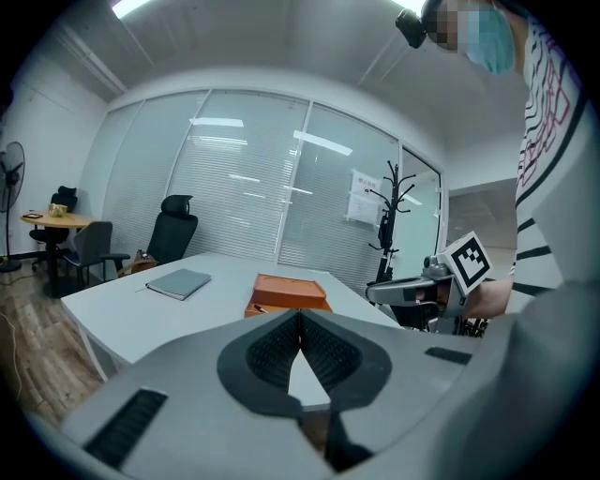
Q: Tell me the distance from the viewpoint to point (212, 325). Report lengths in cm. No need to be exact. Spell it out.
A: Twenty-eight centimetres.
Q: Tell me the distance from the viewpoint to point (284, 170). Report lengths in cm. No need to be exact. Spell it out.
A: One hundred twelve centimetres.
Q: Tell me the distance from the viewpoint to the box at (289, 290). Report lengths in cm. No need to be exact. Spell it out.
A: Forty-six centimetres.
Q: Tell me the distance from the viewpoint to point (222, 288). Report lengths in cm. No need to be exact. Spell it out.
A: Fifty centimetres.
Q: Tell me the distance from the viewpoint to point (347, 201). Report lengths in cm. No need to be exact. Spell it out.
A: One hundred twenty-two centimetres.
